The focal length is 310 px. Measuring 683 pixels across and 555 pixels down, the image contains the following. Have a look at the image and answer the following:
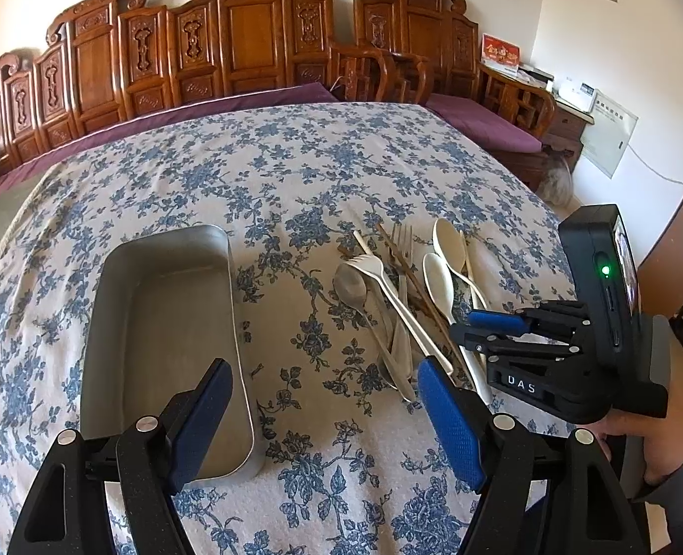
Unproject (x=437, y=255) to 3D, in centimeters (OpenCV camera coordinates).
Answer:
(9.5, -2.2, 29.3)

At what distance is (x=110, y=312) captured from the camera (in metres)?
0.205

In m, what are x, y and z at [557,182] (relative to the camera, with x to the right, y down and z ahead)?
(1.247, -0.543, 1.370)

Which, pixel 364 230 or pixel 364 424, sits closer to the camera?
pixel 364 424

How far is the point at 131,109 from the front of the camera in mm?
921

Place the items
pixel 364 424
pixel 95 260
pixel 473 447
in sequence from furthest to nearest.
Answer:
pixel 95 260
pixel 364 424
pixel 473 447

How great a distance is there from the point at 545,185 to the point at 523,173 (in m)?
0.500

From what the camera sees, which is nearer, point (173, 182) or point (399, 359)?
point (399, 359)

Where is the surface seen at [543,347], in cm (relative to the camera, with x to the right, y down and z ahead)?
(12.9, 4.4, 16.1)

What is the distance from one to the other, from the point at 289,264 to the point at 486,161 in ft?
1.520

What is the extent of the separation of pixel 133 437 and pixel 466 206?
441 millimetres

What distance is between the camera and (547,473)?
5.5 centimetres

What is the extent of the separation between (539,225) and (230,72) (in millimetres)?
1235

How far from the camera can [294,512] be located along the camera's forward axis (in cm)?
15.8

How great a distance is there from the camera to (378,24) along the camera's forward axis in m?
1.032

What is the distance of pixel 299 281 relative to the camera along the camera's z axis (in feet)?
0.947

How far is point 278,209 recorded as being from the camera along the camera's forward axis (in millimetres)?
359

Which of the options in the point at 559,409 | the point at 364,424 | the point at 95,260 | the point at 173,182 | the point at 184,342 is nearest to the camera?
the point at 559,409

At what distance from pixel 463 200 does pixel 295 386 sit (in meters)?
0.349

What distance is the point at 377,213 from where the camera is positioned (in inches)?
14.55

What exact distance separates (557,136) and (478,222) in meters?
1.381

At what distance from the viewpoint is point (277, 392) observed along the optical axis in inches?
8.51

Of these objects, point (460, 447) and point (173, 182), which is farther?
point (173, 182)
